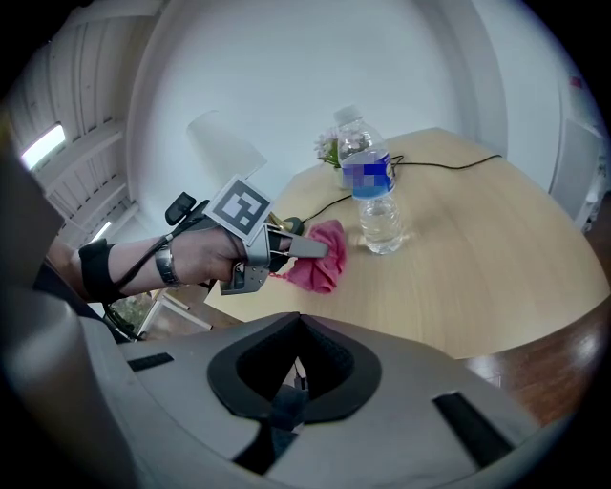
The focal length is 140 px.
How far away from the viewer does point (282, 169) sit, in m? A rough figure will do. Point (282, 169) sits about 1.05 meters away.
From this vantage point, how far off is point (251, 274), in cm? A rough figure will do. I'd estimate 19 centimeters.
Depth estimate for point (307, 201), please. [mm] 558 millimeters.
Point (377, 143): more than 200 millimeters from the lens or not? No
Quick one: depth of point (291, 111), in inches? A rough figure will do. I'd estimate 28 inches.
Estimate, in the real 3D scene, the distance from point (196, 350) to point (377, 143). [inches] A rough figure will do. They're about 9 inches apart.
